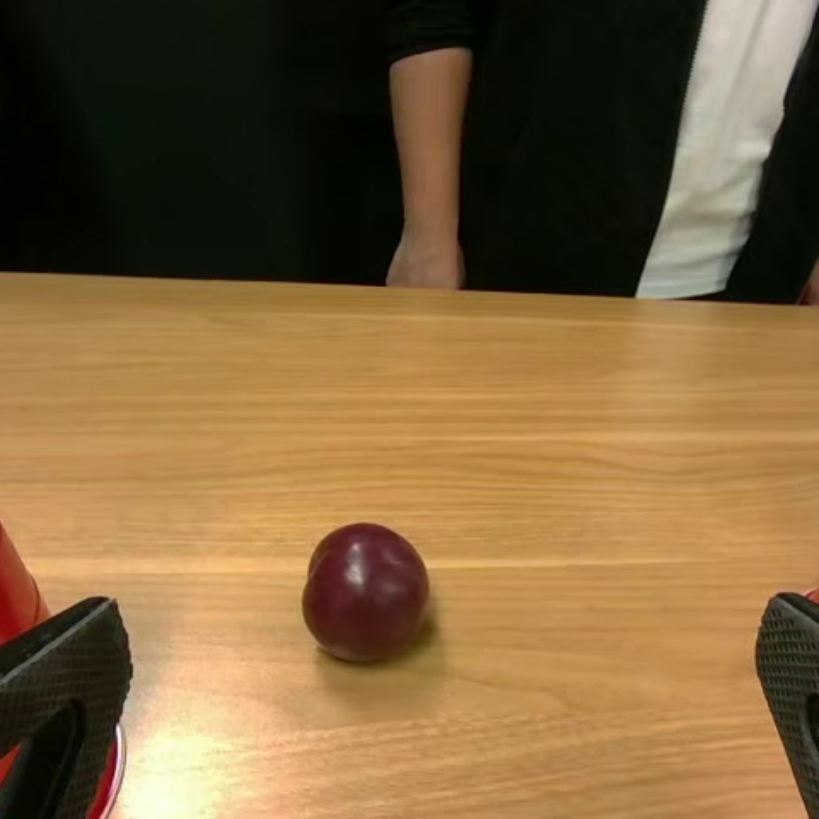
Prompt: What would you say the width of the ball is? (in cm)
Response: Approximately 4.9 cm.

